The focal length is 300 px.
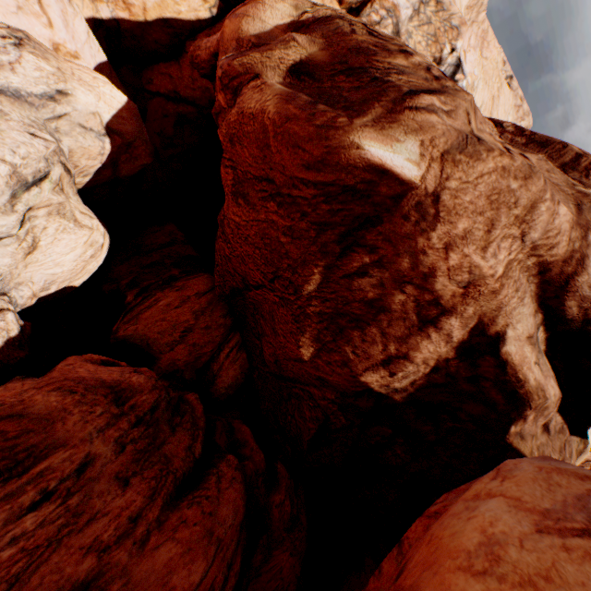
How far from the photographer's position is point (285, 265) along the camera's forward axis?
8.70 m

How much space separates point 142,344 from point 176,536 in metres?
8.87

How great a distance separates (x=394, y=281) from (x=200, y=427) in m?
6.65

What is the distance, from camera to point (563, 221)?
324 inches

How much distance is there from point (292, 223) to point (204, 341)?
7.70m

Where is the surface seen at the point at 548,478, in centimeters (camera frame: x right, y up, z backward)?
(464, -336, -541)

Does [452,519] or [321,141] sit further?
[321,141]

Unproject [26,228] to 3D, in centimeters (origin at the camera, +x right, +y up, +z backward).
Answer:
(-703, 175, -771)

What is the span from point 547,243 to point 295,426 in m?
9.53

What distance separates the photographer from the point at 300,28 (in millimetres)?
12719

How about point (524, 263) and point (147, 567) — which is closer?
point (147, 567)

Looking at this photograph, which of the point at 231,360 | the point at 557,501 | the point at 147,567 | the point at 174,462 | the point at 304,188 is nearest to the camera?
the point at 557,501

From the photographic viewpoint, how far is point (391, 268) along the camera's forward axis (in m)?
7.49

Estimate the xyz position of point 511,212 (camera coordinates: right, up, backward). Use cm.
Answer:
(539, 207, -739)

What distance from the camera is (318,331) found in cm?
883

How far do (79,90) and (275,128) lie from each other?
5.93m

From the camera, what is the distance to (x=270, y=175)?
8.52m

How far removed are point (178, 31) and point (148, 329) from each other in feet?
70.1

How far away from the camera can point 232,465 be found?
7.63m

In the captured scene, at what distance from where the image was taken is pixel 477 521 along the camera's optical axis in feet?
15.1

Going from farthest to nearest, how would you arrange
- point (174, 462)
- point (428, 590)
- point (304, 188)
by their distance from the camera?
point (304, 188)
point (174, 462)
point (428, 590)

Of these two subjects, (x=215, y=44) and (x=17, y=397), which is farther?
(x=215, y=44)

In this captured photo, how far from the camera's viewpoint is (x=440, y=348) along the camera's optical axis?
8156 mm
